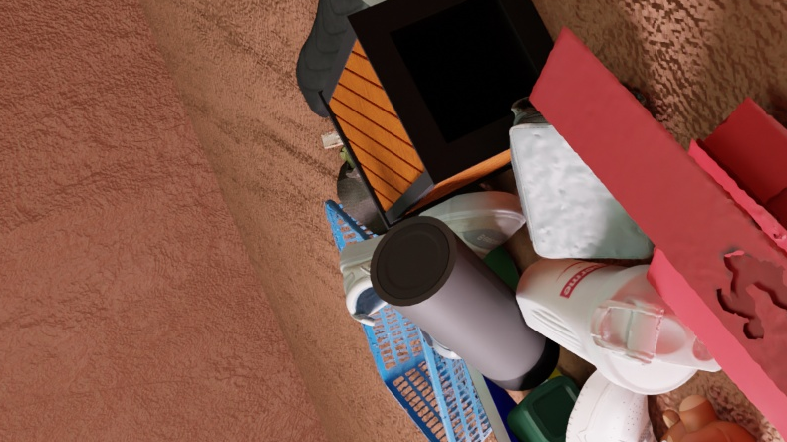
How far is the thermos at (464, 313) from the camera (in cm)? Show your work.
Edges: (385, 235), (544, 382)
Physical size across the line of sight ≈ 20.1 cm
Size in pixels = √((544 − 385)² + (382 − 235)²) = 217 px
Focal length ≈ 910 px
Distance = focal length × physical size ÷ size in pixels = 910 × 20.1 ÷ 217 = 84.3 cm
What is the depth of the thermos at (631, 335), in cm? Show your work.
Edges: (540, 259), (708, 372)
Physical size across the line of sight ≈ 16.3 cm
Size in pixels = √((708 − 540)² + (372 − 259)²) = 202 px
Distance = focal length × physical size ÷ size in pixels = 910 × 16.3 ÷ 202 = 73.4 cm
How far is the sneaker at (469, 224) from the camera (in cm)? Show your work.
Edges: (345, 301), (517, 198)
Physical size across the line of sight ≈ 20.2 cm
Size in pixels = √((517 − 345)² + (301 − 198)²) = 200 px
Distance = focal length × physical size ÷ size in pixels = 910 × 20.2 ÷ 200 = 91.9 cm
